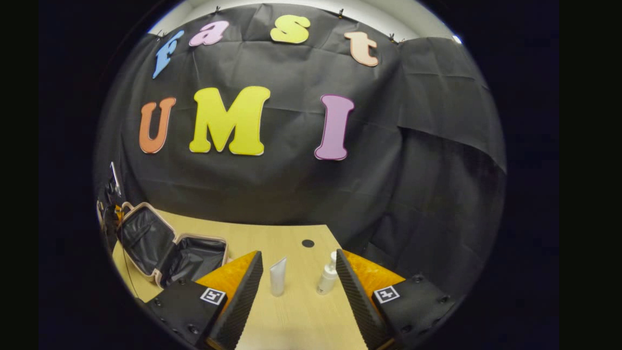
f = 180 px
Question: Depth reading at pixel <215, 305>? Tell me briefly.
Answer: About 2.0 inches.

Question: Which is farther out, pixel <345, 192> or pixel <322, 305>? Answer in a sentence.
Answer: Pixel <345, 192>, it's more distant.

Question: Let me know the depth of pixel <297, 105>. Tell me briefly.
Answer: Somewhere near 28.6 inches.

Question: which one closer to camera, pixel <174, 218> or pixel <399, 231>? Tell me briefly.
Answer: Closer: pixel <174, 218>

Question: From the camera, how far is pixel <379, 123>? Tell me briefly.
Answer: 34.0 inches.

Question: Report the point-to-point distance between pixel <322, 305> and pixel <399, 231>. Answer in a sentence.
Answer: I'd say 27.6 inches.

